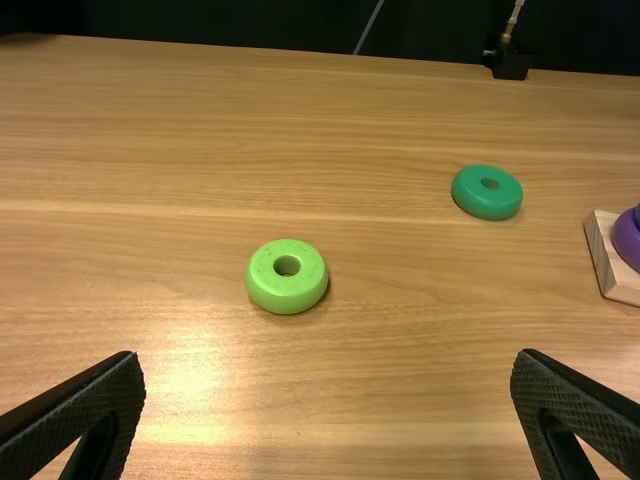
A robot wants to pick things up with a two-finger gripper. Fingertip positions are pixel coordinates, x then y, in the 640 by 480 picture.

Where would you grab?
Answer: [[439, 180], [530, 215]]

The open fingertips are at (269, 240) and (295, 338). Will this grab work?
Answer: Yes

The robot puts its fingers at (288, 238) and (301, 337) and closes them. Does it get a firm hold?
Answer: Yes

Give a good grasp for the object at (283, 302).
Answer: [[230, 283], [342, 284]]

